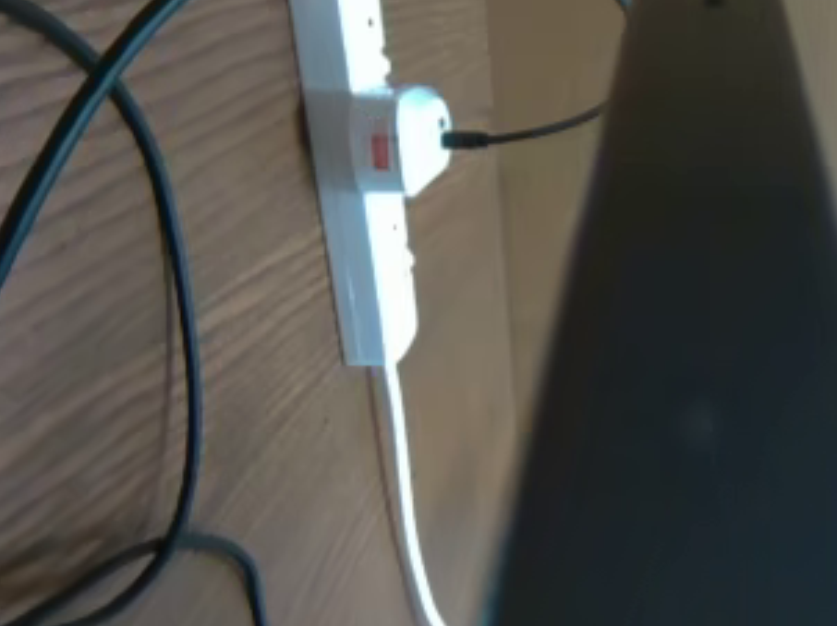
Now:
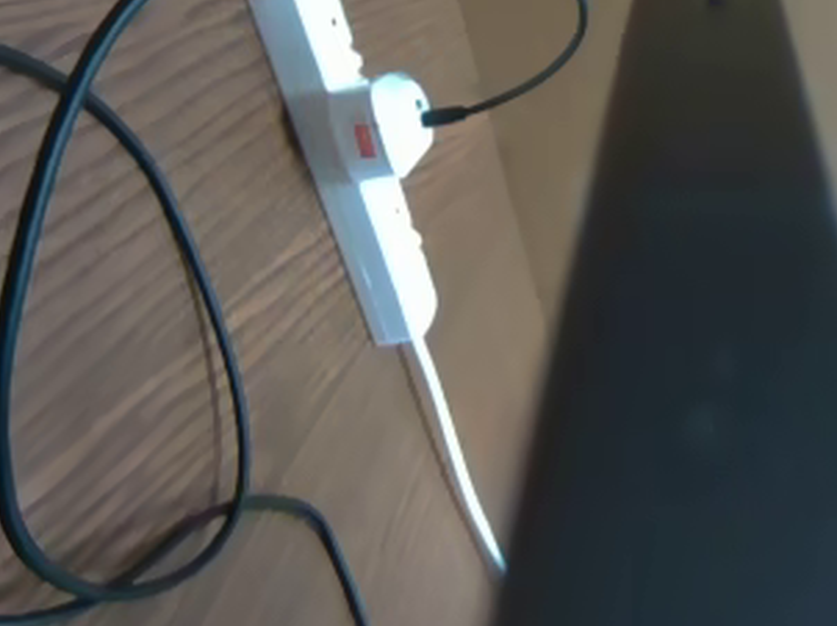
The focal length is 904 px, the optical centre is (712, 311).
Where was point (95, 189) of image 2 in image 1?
[91, 160]
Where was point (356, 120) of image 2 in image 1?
[375, 129]
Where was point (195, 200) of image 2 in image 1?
[192, 187]
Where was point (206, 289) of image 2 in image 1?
[182, 285]
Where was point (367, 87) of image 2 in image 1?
[392, 96]
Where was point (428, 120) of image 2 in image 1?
[446, 141]
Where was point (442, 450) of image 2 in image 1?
[391, 483]
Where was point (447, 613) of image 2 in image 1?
out of view
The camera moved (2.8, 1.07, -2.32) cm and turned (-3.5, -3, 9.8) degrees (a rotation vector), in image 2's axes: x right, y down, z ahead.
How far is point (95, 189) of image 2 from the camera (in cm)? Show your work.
In image 1: (91, 160)
Lens distortion: too large to triangulate
Depth by eye ≈ 31.3 cm
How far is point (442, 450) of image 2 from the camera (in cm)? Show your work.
In image 1: (391, 483)
Lens distortion: small
Corrected for the turn = (391, 483) rotated by (3.5, 3, -9.8) degrees = (475, 471)
Disparity in x = 475 − 442 = 33 px
Pixels from centre = 475 − 712 = -237 px
Depth = (focal length × move right − pixels from centre × move ahead) / disparity = (904 × 2.8 − (-237) × (-2.32)) / 33 = (2531.2 − 549.84) / 33 = 1981.36 / 33 = 60.0 cm
